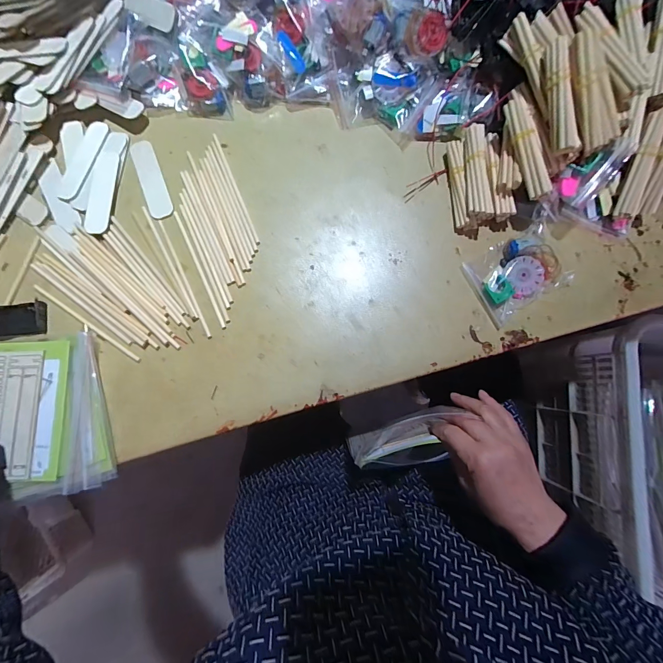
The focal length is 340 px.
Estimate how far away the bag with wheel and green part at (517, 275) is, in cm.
37.9
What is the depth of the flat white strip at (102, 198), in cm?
39.9
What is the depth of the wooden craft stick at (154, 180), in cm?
40.9
